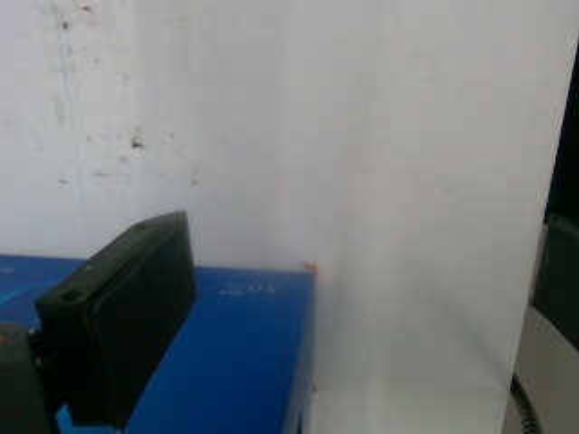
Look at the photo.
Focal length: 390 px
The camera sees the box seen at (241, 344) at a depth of 18.5cm.
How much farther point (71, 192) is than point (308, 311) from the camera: 4.8cm.
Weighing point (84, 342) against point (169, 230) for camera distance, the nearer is point (84, 342).
